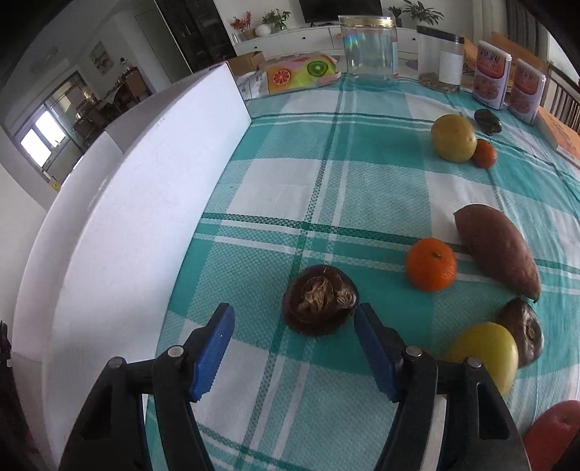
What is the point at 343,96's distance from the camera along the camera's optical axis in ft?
0.843

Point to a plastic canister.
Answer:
(440, 60)

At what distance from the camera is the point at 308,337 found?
5.17 inches

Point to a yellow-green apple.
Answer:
(486, 353)

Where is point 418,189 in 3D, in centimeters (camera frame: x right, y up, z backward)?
(10.5, 5.0, -16.2)

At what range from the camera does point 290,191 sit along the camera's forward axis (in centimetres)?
18.9

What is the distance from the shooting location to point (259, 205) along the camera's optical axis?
190 millimetres

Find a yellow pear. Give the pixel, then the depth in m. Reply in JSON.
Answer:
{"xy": [453, 138], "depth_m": 0.141}

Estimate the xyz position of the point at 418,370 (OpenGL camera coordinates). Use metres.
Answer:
(0.042, -0.040, -0.058)

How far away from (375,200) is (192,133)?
6.59 inches

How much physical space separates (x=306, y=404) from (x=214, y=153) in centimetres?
22.9

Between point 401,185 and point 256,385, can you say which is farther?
point 401,185

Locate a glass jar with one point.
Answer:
(370,47)

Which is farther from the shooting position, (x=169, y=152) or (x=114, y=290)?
(x=169, y=152)

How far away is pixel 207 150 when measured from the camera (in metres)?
0.191

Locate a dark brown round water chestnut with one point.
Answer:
[319,301]

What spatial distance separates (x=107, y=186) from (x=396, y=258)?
195mm

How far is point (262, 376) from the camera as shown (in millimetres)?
124

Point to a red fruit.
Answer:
[555, 435]

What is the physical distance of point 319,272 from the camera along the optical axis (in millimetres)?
130

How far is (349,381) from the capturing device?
11.2 cm

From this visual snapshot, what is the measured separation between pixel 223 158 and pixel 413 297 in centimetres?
22.1

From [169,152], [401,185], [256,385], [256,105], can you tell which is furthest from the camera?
[256,105]
